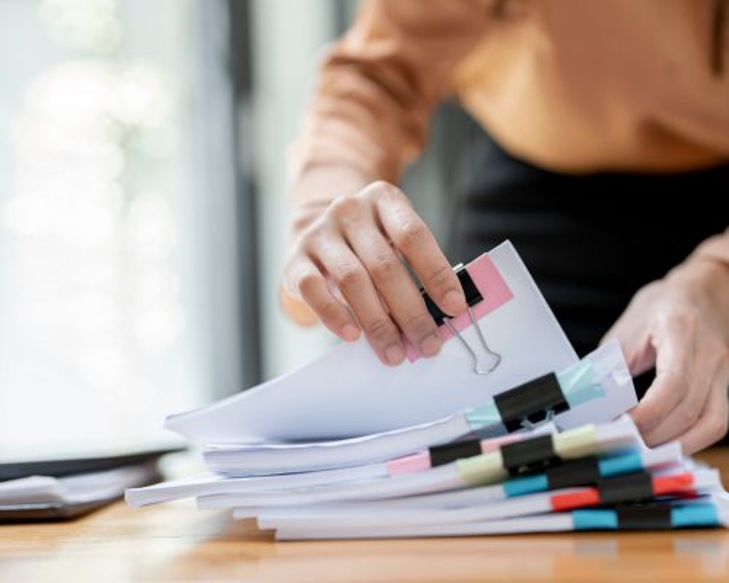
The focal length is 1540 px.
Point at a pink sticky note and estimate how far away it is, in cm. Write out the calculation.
Position in the image: (480, 309)
Endpoints: (411, 362), (499, 273)
Apparent size = √((499 − 411)² + (362 − 273)²) = 125 px
Actual size ≈ 7.0 cm
Depth = focal length × actual size ÷ apparent size = 1540 × 7.0 ÷ 125 = 86.2 cm
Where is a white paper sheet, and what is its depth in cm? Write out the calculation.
Position in the image: (390, 391)
Endpoints: (166, 426), (560, 330)
Apparent size = √((560 − 166)² + (426 − 330)²) = 406 px
Actual size ≈ 23.0 cm
Depth = focal length × actual size ÷ apparent size = 1540 × 23.0 ÷ 406 = 87.2 cm
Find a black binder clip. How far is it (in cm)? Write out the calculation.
Position in the image: (454, 331)
Endpoints: (454, 267), (487, 373)
Apparent size = √((487 − 454)² + (373 − 267)²) = 111 px
Actual size ≈ 6.3 cm
Depth = focal length × actual size ÷ apparent size = 1540 × 6.3 ÷ 111 = 87.4 cm
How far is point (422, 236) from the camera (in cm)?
87.8
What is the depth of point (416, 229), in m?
0.880
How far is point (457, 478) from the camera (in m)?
0.800
